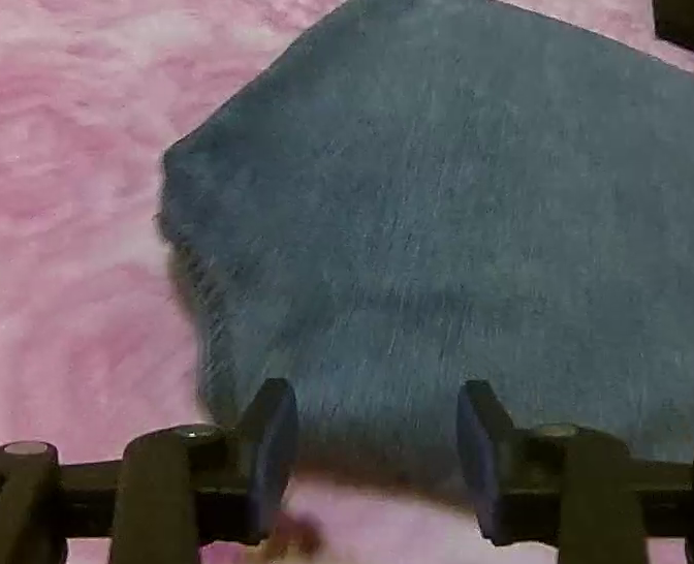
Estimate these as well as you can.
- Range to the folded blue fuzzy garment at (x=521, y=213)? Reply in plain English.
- The depth is 27.3 cm.
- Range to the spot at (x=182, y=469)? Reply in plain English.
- The depth is 9.5 cm.
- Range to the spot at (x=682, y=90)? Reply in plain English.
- The depth is 34.5 cm.
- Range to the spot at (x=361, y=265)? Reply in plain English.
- The depth is 25.0 cm.
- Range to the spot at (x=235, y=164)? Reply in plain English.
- The depth is 25.5 cm.
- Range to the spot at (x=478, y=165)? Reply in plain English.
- The depth is 28.0 cm.
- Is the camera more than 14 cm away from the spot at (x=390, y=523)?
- yes
